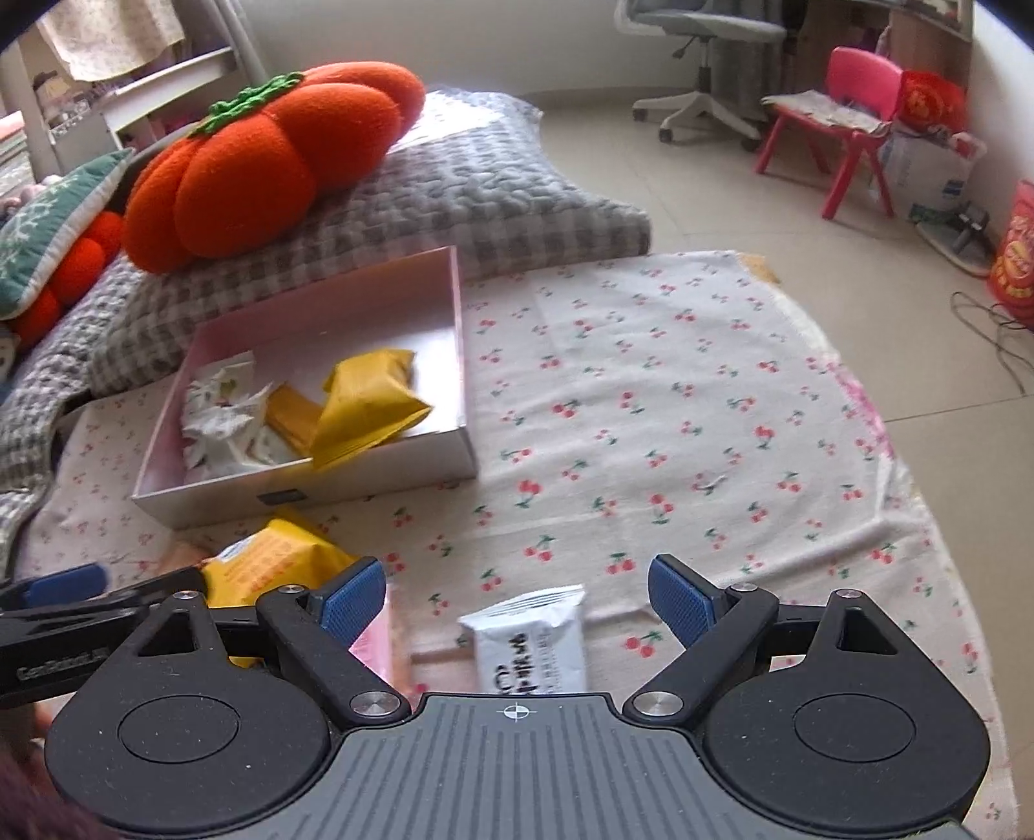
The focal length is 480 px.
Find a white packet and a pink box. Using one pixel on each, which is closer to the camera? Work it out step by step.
White packet: at (534, 640), depth ≈ 19.8 cm
Pink box: at (324, 482), depth ≈ 25.7 cm
Compare the depths: 19.8 < 25.7
Closer to the camera: white packet
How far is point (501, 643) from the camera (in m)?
0.199
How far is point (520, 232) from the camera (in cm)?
37.4
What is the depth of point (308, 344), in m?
0.368
